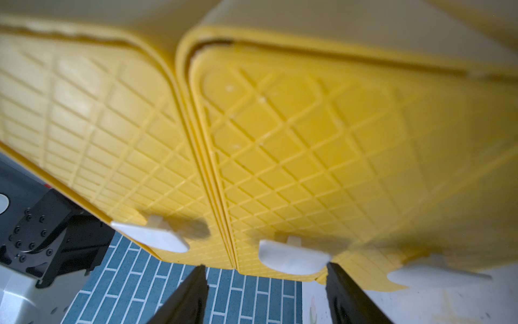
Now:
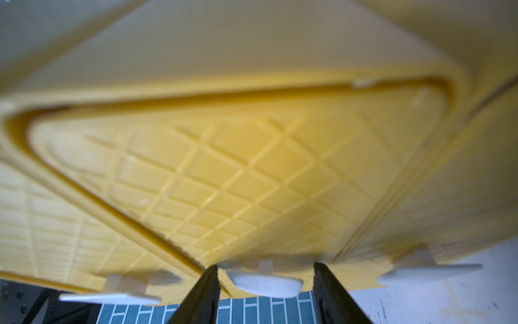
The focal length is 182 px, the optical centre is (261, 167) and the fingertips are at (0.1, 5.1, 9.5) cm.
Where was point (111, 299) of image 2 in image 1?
[152, 235]
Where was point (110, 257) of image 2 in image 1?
[170, 193]
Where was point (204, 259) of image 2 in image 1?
[239, 223]
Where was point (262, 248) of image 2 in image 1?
[299, 223]
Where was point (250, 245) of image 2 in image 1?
[291, 217]
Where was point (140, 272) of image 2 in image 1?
[181, 217]
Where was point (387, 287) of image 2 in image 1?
[381, 292]
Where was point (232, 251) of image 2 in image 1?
[270, 220]
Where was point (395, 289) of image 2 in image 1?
[389, 294]
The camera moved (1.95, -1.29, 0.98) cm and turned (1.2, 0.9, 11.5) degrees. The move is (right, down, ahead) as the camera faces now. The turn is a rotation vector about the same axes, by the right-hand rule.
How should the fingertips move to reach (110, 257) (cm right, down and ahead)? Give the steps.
Same point in image 1: (170, 193)
Lens distortion: small
Corrected for the turn = (170, 193) rotated by (-1.2, -0.9, -11.5) degrees = (174, 215)
Parallax in x = 174 - 110 = 64 px
Pixels from centre = 174 - 261 = -87 px
Depth = (focal length * move right - pixels from centre * move ahead) / parallax = (182 * 1.95 - (-87) * 0.98) / 64 = (354.9 - (-85.26)) / 64 = 440.16 / 64 = 6.9 cm
Right of the camera: about -5.7 cm
Down from the camera: about 3.2 cm
Offset = (right, down, depth) - fingertips = (-5.7, 3.2, 6.9) - (0.1, 5.1, 9.5) = (-5.8, -1.9, -2.6) cm
Is that point where the fingertips would close? no
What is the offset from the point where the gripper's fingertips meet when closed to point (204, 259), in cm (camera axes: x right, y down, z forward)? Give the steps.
Same point in image 1: (239, 223)
Lens distortion: small
Corrected for the turn = (239, 223) rotated by (-1.2, -0.9, -11.5) degrees = (248, 231)
Parallax in x = 248 - 204 = 44 px
Pixels from centre = 248 - 261 = -13 px
Depth = (focal length * move right - pixels from centre * move ahead) / parallax = (182 * 1.95 - (-13) * 0.98) / 44 = (354.9 - (-12.74)) / 44 = 367.64 / 44 = 8.4 cm
Right of the camera: about -2.6 cm
Down from the camera: about 3.9 cm
Offset = (right, down, depth) - fingertips = (-2.6, 3.9, 8.4) - (0.1, 5.1, 9.5) = (-2.7, -1.2, -1.1) cm
Is that point where the fingertips would close? maybe
